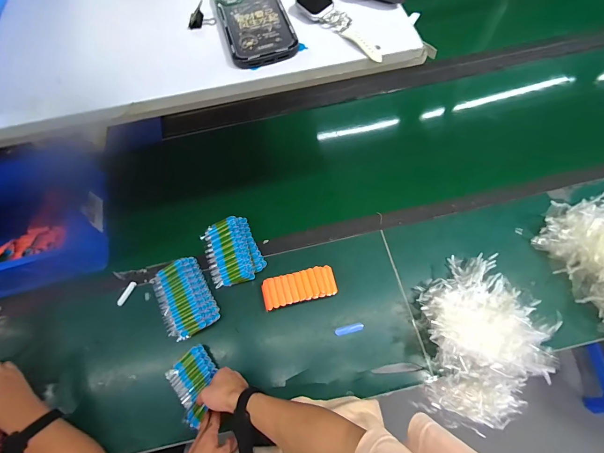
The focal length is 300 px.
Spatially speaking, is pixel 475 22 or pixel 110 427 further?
pixel 475 22

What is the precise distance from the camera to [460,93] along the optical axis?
1690 millimetres

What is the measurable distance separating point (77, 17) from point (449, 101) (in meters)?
1.797

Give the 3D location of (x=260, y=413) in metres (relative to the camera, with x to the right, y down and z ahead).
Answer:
(-0.063, 0.285, 0.459)

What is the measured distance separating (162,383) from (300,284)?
15.67 inches

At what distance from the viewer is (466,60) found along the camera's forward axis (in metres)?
1.043

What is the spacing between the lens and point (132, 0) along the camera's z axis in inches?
23.61

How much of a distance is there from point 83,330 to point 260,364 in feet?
1.430

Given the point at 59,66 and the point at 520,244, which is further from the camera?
the point at 520,244

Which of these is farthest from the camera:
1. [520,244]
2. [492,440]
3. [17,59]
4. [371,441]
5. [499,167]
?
[492,440]

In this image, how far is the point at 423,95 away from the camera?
69.86 inches

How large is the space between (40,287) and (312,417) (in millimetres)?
821

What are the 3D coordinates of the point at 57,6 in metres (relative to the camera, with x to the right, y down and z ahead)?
(-0.380, -0.343, 0.471)

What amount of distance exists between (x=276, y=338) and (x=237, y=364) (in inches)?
4.09

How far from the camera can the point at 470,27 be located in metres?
1.311

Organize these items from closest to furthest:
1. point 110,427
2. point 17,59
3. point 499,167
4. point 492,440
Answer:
1. point 17,59
2. point 110,427
3. point 499,167
4. point 492,440

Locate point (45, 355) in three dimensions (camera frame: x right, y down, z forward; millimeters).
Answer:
(-601, 302, 707)

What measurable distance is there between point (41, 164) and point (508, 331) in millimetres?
1204

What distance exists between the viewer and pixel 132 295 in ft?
2.452

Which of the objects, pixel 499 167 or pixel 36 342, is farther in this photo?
pixel 499 167

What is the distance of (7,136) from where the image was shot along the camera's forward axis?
0.369 meters

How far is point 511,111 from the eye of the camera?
1.214 meters

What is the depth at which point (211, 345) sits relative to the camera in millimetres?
689
